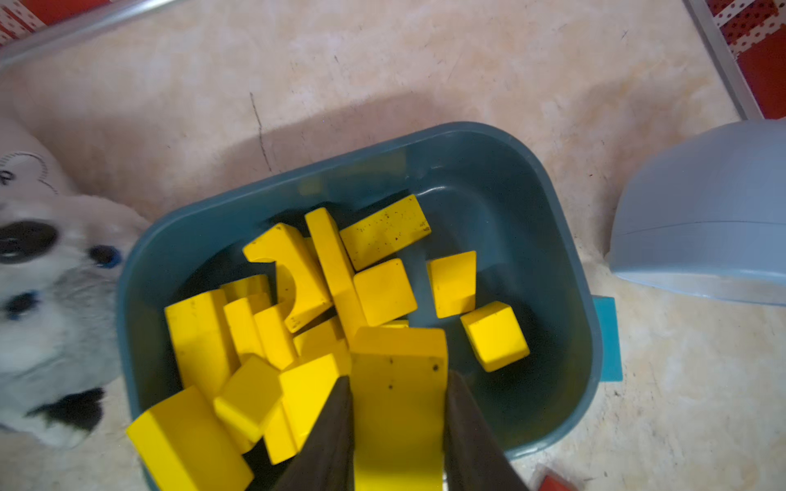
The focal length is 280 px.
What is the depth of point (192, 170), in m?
0.224
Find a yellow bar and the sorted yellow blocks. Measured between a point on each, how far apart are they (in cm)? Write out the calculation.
Yellow bar: at (399, 425), depth ≈ 7.9 cm
Sorted yellow blocks: at (385, 291), depth ≈ 15.1 cm
Offset across the image ≈ 2.5 cm
Depth offset = 15.1 - 7.9 = 7.2 cm
Distance = √(offset across the image² + depth offset²) = √(2.5² + 7.2²) = 7.6 cm
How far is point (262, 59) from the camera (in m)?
0.232
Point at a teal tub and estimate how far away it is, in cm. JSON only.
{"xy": [489, 191], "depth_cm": 19.9}
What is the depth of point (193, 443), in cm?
13.8
